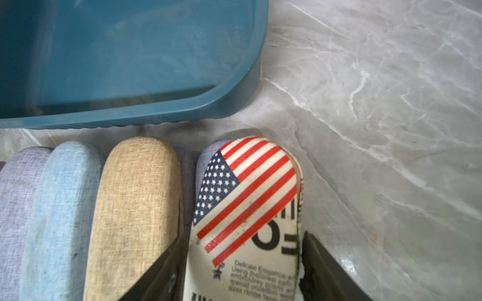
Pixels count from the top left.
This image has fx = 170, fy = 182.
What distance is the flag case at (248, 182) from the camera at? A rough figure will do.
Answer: 9 centimeters
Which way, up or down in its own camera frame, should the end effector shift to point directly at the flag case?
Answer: up
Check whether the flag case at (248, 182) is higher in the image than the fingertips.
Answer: yes
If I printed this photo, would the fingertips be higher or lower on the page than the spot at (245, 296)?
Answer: higher
